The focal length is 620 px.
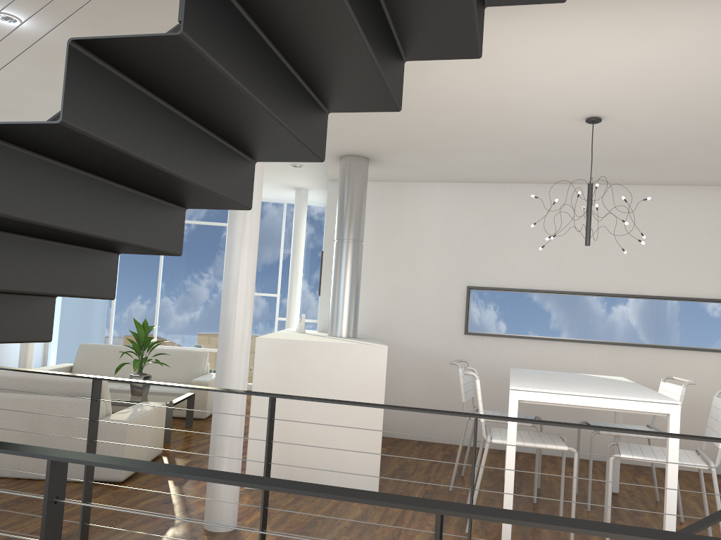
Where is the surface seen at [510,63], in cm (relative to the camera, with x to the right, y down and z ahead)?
(69, -102, 286)

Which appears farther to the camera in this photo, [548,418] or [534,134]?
[548,418]

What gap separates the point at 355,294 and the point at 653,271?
7.73ft

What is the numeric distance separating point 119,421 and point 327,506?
1.22 m

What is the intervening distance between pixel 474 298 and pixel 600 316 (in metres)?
1.02

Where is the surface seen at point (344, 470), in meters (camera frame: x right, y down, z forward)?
(-0.09, 1.03, 3.51)

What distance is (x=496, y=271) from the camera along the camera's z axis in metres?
5.19

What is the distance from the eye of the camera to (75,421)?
339cm

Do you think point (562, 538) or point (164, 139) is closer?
point (164, 139)

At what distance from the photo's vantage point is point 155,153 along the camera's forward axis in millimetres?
1533

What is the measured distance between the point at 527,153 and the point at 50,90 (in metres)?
3.30

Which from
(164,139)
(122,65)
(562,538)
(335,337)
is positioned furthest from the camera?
(335,337)

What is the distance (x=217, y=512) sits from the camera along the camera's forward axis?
2.77 meters

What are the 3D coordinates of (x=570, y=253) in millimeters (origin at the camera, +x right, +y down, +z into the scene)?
(1702, -266, 5055)

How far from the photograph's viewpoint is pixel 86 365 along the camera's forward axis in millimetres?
6021

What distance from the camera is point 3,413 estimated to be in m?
3.38

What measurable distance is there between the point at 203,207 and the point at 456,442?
3.68 meters

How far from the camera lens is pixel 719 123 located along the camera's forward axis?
11.3ft

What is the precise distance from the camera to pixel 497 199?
5.22 m

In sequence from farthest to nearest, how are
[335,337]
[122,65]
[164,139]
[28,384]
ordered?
[335,337]
[28,384]
[164,139]
[122,65]

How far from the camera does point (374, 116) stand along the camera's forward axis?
3726 mm

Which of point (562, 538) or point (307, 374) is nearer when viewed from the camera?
point (562, 538)

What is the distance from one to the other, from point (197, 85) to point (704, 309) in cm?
466
